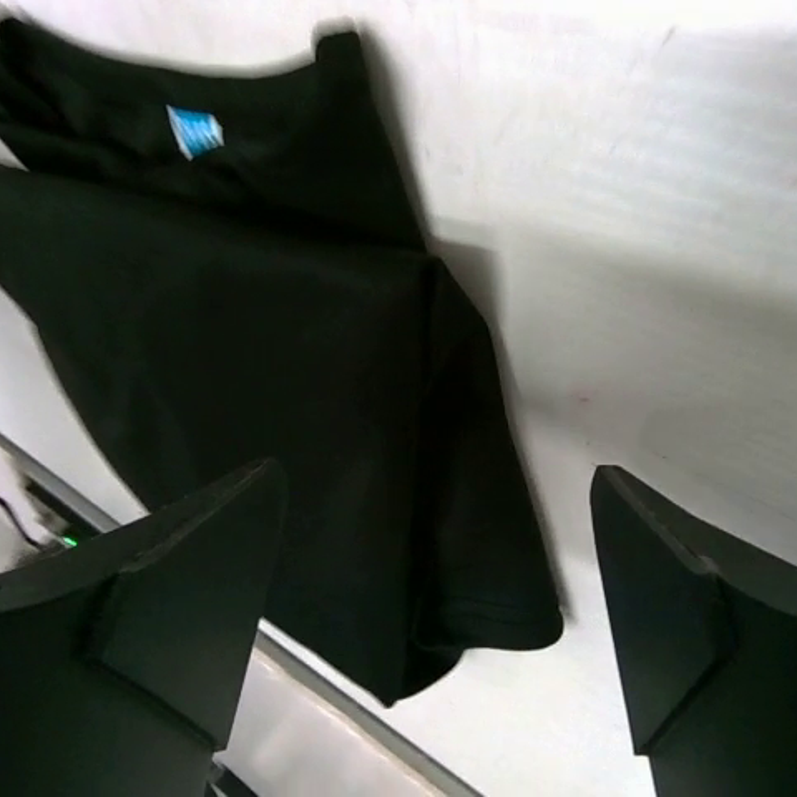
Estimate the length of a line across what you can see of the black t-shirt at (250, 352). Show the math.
Actual size ~ 25.2 cm
Edges: (120, 61), (403, 695)
Apparent size = sqrt((403 - 120)**2 + (695 - 61)**2) = 694 px
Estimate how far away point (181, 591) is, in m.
0.097
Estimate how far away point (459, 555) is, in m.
0.222
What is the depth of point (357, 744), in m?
0.442
